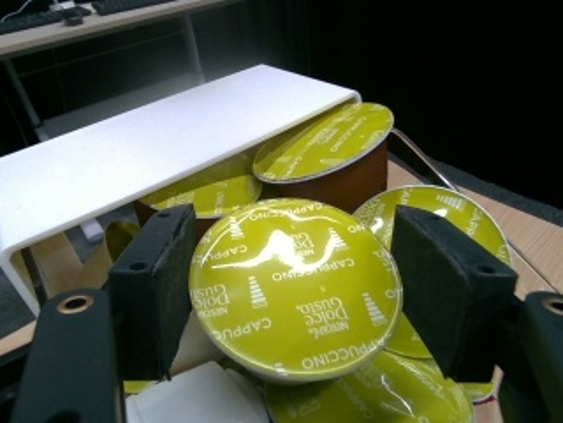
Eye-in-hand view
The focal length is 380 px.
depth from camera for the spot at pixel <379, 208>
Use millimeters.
131
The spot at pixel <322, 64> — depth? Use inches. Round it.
62
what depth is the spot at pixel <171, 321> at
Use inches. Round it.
3
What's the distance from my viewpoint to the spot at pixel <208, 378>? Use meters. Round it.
0.10
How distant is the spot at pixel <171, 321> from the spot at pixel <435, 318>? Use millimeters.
54
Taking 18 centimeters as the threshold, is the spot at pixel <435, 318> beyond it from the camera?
No.
